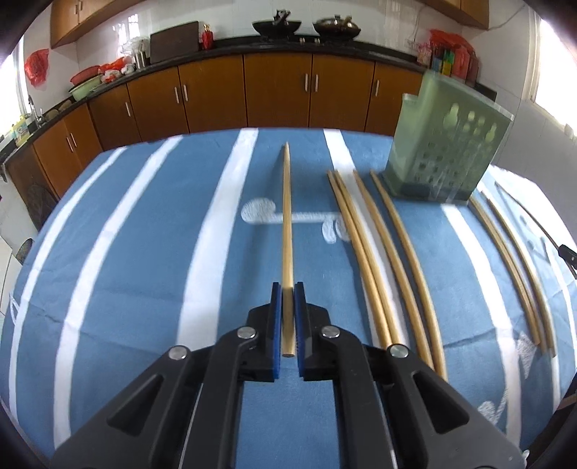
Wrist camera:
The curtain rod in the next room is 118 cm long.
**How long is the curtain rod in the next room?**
118 cm

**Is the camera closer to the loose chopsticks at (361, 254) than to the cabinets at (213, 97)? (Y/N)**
Y

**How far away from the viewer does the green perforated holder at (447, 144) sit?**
roughly 16.5 cm

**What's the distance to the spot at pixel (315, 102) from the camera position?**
roughly 115.1 cm

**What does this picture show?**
A black gripper reaches over a blue-and-white striped tabletop with several wooden sticks and a pale green container on it, in a kitchen.

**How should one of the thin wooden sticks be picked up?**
Grip it gently around the middle so it stays balanced.

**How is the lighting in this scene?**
It is bright, with daylight coming in from windows at the sides.

